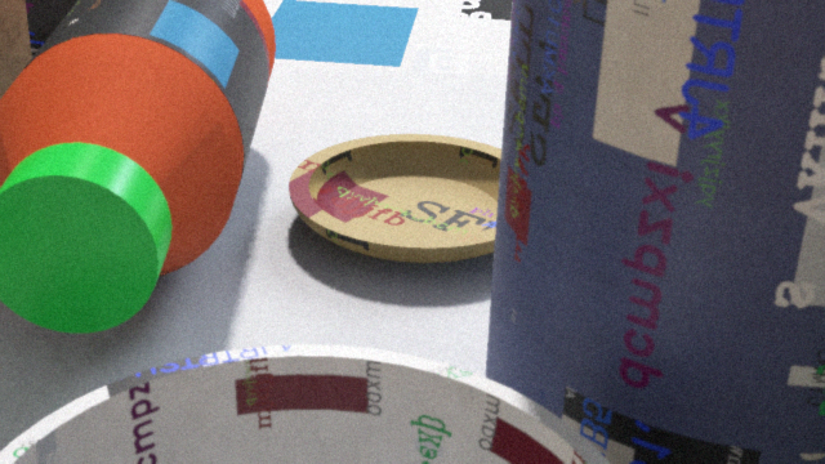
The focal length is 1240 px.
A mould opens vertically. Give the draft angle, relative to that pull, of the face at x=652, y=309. 0°
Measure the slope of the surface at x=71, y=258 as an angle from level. 90°
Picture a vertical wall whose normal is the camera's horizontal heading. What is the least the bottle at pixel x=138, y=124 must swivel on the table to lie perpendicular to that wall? 1°
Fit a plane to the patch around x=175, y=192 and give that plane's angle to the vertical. 13°
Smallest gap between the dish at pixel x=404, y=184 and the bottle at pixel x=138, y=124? 1.1 cm
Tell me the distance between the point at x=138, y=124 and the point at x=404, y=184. 8.2 cm
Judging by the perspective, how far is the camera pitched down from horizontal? 28°
